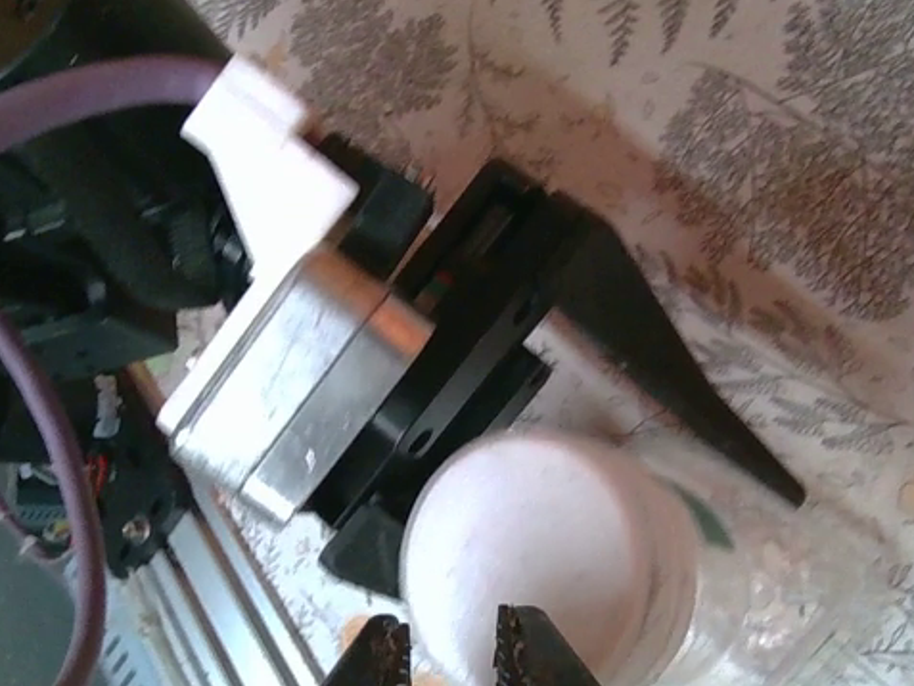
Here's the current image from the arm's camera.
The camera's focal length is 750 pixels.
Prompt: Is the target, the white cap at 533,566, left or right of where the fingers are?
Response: right

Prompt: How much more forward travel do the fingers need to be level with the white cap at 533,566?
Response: around 0.3 inches

